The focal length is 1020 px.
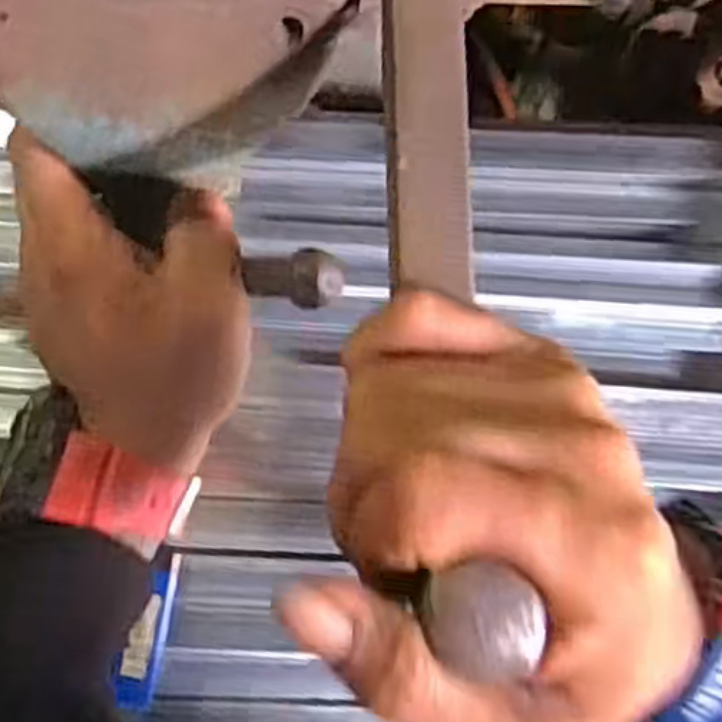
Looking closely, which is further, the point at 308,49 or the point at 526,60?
the point at 526,60

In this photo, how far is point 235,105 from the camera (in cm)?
30.5

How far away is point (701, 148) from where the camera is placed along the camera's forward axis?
571mm

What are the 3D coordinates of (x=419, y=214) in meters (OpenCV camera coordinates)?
(0.015, -0.040, 0.270)

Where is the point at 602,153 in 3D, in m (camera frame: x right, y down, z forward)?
(0.133, -0.117, 0.574)

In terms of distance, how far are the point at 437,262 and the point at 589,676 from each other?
10.5 cm

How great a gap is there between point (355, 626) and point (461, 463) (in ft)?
0.13

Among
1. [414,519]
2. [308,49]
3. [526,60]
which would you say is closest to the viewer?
[414,519]

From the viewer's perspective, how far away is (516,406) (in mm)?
238

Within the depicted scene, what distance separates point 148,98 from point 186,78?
1.4 centimetres

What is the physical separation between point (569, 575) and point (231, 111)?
0.17 m

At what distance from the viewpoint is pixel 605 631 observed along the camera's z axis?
0.722 feet

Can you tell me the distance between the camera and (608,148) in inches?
22.54

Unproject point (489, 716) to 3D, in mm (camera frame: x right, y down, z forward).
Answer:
(26, 72, 223)

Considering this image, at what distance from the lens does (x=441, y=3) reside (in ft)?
0.89

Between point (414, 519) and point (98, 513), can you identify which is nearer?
point (414, 519)

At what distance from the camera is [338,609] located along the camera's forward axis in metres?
0.22

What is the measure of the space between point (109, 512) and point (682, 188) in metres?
0.38

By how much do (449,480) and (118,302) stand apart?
15.7cm

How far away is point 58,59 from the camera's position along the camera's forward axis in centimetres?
28.3

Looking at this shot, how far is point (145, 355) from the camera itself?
0.33 m

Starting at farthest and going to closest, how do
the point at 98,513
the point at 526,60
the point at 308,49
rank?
the point at 526,60, the point at 98,513, the point at 308,49

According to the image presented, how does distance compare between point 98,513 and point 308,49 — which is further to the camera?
point 98,513
